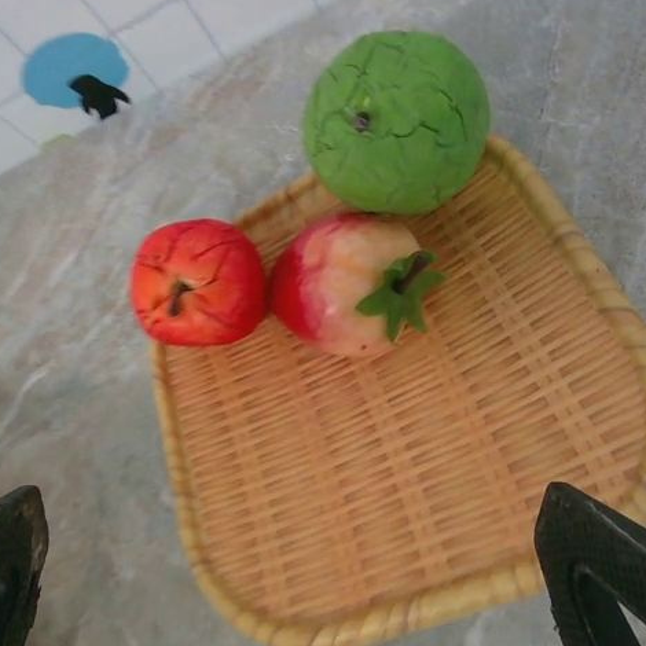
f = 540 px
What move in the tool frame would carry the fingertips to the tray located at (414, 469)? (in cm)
right: 4.9 cm, then down: 7.2 cm, then forward: 9.4 cm
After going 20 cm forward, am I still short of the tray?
no
